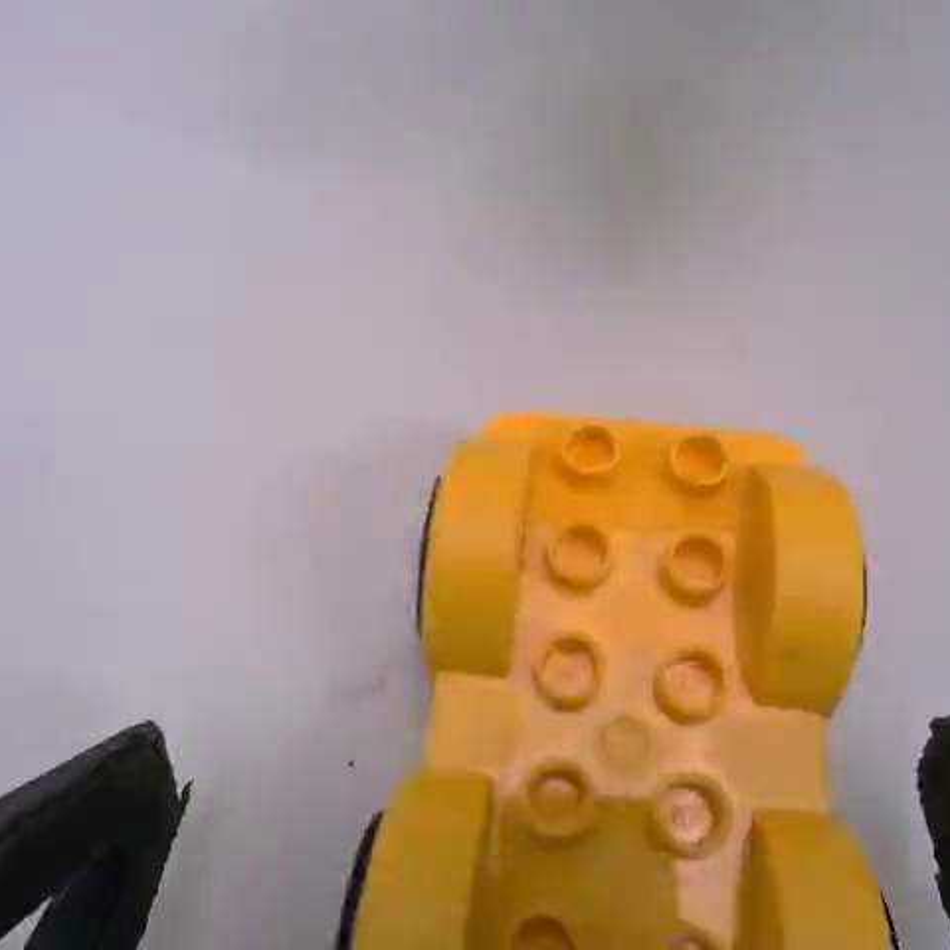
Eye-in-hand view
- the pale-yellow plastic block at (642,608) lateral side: right
